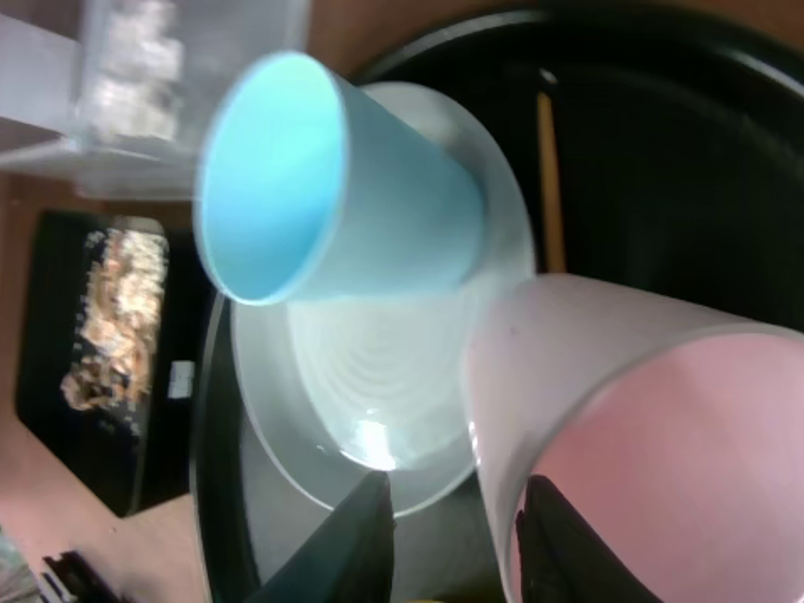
Input: How much approach distance remains between the fingertips and the light-blue cup?
[A] 70mm
[B] 35mm
Output: A
Input: How far laterally do the gripper fingers have to travel to be aligned with the large round black tray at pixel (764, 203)?
[A] left 94mm
[B] right 94mm
Output: B
Input: you need to point at the light-blue cup - up or down in your camera picture?
[A] down
[B] up
Output: B
Input: fingertips to the large round black tray, forward component along the gripper's axis only?
[A] 89mm
[B] 57mm
Output: A
Input: Estimate the left/right move needed to align the gripper with the light-blue cup.
[A] right 30mm
[B] left 30mm
Output: B
Input: What up/down adjustment of the end effector, in its own frame, centers it on the large round black tray?
[A] down 30mm
[B] up 30mm
Output: B
